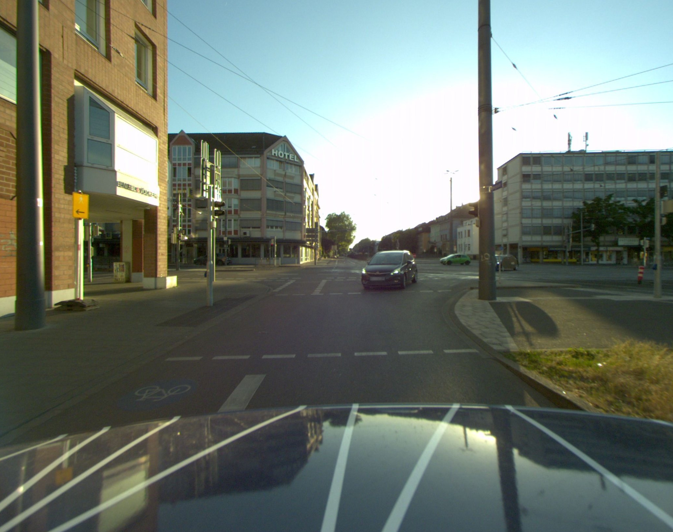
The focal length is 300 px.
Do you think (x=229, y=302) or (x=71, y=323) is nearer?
(x=71, y=323)

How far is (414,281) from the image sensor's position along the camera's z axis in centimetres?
1478

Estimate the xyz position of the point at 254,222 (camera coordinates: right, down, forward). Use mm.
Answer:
(-11882, -6375, 44277)

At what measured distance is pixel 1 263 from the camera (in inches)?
275

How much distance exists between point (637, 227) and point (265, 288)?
65991 millimetres

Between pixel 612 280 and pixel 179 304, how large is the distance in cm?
2194

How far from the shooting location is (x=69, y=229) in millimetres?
8573

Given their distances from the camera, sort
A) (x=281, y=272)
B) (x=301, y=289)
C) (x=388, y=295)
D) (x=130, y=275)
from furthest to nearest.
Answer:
1. (x=281, y=272)
2. (x=130, y=275)
3. (x=301, y=289)
4. (x=388, y=295)

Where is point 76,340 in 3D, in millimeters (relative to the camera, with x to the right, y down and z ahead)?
(-4934, 1412, 6087)

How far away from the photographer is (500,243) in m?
58.9

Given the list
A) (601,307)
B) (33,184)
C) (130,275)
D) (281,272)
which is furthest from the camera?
(281,272)

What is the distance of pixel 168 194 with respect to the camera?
14.3 m

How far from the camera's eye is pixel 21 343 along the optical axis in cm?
590

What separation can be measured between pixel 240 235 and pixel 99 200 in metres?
35.7

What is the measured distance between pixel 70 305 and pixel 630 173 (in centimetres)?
7270

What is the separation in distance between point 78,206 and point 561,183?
6344 centimetres

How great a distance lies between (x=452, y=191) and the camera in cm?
4412

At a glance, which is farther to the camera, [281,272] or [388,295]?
[281,272]

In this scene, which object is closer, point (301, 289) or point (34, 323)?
point (34, 323)

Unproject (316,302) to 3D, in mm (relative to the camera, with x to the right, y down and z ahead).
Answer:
(-672, 1245, 10357)

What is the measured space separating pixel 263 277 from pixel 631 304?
18560 millimetres

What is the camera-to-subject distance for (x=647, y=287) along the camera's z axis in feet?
40.5

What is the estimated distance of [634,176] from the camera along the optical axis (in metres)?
48.0
